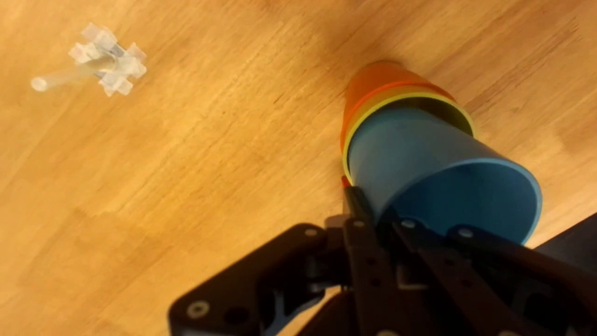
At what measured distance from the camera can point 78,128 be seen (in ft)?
0.954

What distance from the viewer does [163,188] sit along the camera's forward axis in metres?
0.327

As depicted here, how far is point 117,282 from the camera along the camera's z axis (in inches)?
15.25

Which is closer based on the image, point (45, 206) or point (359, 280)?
point (359, 280)

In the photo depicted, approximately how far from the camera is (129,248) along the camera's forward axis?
14.25 inches

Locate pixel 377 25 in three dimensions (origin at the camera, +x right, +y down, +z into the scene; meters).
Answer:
(0.060, -0.112, 0.264)

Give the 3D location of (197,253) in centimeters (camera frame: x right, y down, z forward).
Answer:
(-11.1, 9.1, 37.3)

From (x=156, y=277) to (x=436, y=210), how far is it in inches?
12.76

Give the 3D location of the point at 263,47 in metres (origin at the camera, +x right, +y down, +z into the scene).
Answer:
(-0.029, -0.096, 0.267)

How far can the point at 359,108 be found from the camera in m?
0.203

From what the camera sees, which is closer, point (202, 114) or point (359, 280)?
point (359, 280)

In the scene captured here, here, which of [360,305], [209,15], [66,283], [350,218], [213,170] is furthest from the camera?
[66,283]

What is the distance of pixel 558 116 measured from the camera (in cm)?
31.6

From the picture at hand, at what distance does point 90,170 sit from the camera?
31.2cm

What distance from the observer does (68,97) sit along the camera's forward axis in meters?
0.277

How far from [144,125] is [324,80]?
0.519 ft

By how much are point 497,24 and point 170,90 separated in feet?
0.873

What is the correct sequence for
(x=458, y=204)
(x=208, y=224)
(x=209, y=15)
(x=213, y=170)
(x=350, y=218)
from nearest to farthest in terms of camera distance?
1. (x=350, y=218)
2. (x=458, y=204)
3. (x=209, y=15)
4. (x=213, y=170)
5. (x=208, y=224)

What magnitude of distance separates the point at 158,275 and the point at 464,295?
1.222 ft

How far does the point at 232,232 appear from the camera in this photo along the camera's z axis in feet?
1.184

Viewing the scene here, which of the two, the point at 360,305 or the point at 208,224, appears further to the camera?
the point at 208,224

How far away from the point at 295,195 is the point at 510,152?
0.214 metres

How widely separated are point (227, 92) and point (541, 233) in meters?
0.378
